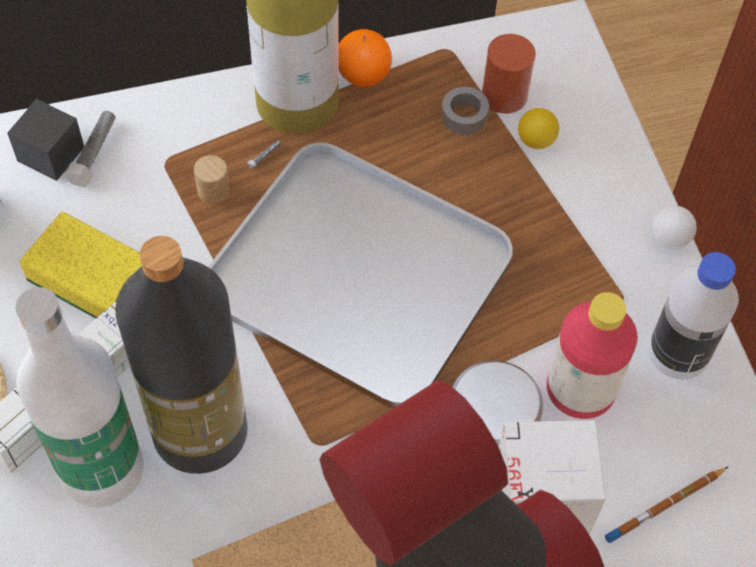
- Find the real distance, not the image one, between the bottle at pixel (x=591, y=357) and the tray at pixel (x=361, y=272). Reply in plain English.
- The bottle at pixel (x=591, y=357) and the tray at pixel (x=361, y=272) are 0.27 m apart.
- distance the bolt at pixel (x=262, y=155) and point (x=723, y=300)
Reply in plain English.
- The actual distance between the bolt at pixel (x=262, y=155) and point (x=723, y=300) is close to 0.49 m.
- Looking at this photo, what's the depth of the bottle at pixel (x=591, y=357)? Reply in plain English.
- The bottle at pixel (x=591, y=357) appears at a camera distance of 1.17 m.
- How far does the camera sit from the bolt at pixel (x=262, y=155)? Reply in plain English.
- The camera's distance to the bolt at pixel (x=262, y=155) comes out to 1.40 m.
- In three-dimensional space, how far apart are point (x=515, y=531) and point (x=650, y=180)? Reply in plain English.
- Going straight from point (x=515, y=531) to point (x=650, y=180) covers 0.70 m.
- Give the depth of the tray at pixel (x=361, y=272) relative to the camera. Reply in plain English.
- By my estimate, the tray at pixel (x=361, y=272) is 1.34 m from the camera.
